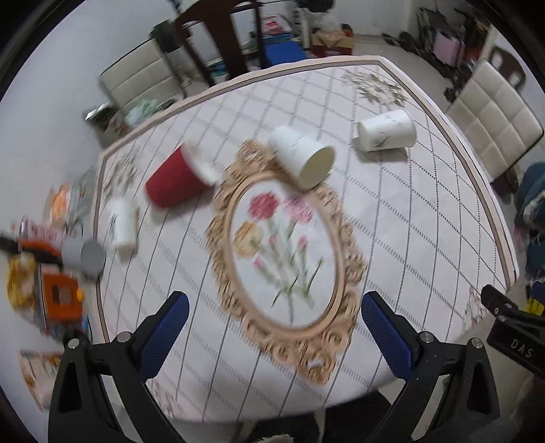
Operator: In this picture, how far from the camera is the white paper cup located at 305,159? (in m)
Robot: 0.266 m, roughly.
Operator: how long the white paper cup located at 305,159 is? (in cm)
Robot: Maybe 10.1 cm.
